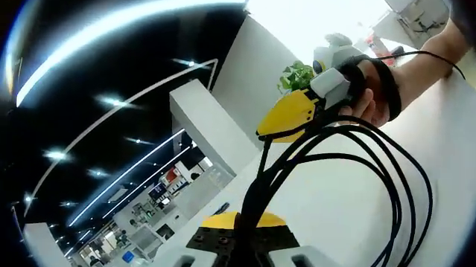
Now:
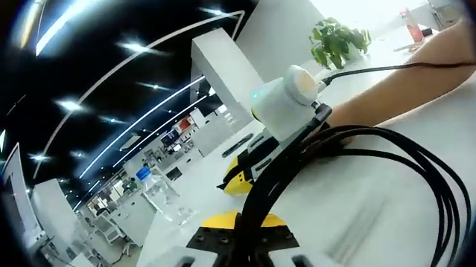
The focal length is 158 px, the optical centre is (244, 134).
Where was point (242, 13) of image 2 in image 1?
[215, 61]
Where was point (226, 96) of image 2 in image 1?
[208, 149]
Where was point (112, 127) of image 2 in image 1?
[98, 180]
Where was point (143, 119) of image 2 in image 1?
[129, 172]
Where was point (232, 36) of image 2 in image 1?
[207, 87]
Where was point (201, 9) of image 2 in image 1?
[175, 60]
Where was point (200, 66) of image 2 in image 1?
[179, 119]
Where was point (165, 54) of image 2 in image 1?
[144, 109]
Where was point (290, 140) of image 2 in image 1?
hidden
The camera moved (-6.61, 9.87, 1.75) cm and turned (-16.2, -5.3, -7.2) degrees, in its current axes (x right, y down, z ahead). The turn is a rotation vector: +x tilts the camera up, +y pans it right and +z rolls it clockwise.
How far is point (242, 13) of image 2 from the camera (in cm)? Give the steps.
Match in image 1: (215, 61)
Lens distortion: too large to triangulate
Estimated depth ≈ 276.0 cm
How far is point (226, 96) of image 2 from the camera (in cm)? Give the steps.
Match in image 1: (208, 149)
Lens distortion: small
Corrected for the turn = (208, 149) rotated by (16.2, 5.3, 7.2) degrees = (224, 100)
Parallax in y = 100 − 96 = 4 px, too small to triangulate
Estimated depth ≈ 297.3 cm
